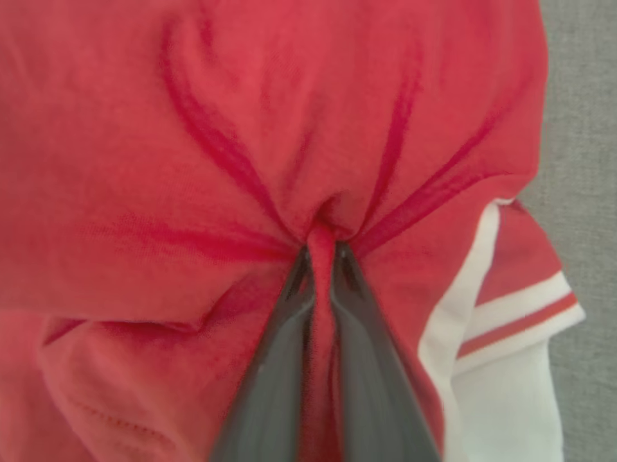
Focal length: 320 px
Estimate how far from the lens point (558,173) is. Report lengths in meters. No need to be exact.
I'd say 0.11 m.
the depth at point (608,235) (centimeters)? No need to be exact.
That's 10 cm.
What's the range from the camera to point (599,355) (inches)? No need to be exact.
The depth is 4 in.
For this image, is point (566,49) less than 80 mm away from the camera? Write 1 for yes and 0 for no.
0
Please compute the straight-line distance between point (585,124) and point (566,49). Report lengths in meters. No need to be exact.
Close to 0.03 m.
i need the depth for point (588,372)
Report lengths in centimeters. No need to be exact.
It's 9 cm away.
